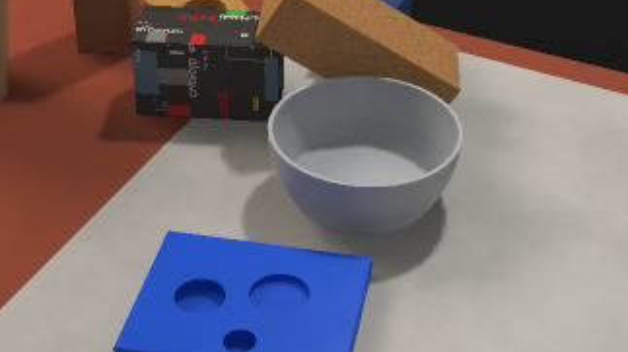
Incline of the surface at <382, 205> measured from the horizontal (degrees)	78
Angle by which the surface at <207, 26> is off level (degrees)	0
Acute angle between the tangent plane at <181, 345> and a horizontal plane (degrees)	0
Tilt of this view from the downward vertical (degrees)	53
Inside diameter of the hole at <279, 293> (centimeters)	3
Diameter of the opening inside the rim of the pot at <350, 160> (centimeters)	11
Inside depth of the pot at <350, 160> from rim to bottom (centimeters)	4
